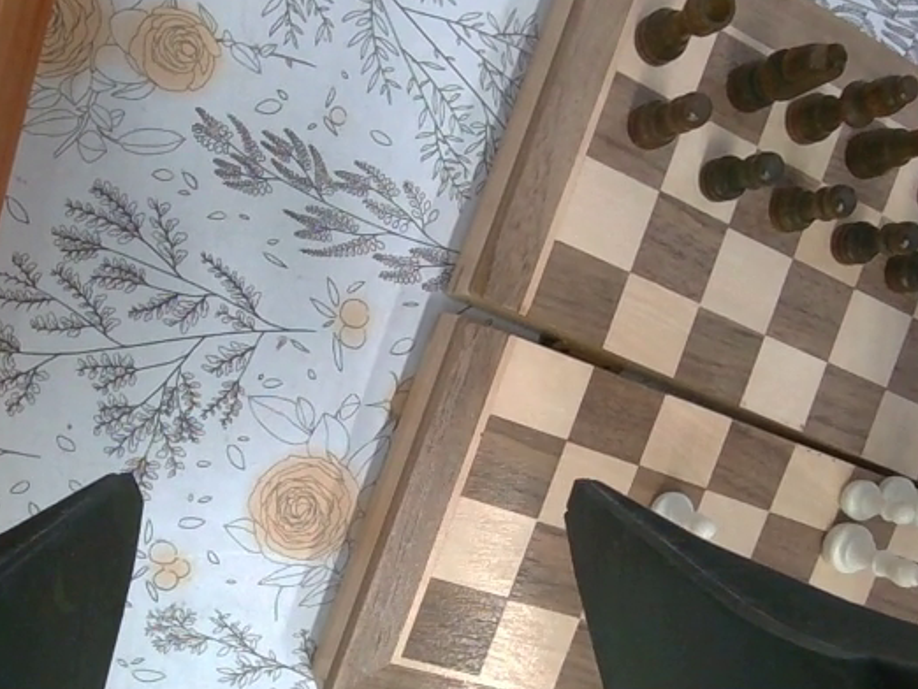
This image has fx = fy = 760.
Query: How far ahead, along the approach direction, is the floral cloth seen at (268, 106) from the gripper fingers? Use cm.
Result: Approx. 15.6 cm.
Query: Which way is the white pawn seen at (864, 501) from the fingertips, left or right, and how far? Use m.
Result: 0.193 m to the right, roughly.
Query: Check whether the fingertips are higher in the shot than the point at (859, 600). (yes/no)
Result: Yes.
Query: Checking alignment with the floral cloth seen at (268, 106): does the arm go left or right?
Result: Going by the photo, left.
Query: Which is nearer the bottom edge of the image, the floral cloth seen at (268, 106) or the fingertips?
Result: The fingertips are nearer the bottom of the image than the floral cloth seen at (268, 106).
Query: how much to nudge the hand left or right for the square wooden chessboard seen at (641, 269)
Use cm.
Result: 9.7 cm to the right, approximately.
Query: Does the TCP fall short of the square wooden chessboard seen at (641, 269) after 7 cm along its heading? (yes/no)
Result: Yes
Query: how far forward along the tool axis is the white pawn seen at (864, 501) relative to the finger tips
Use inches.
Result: 2.9 in more.
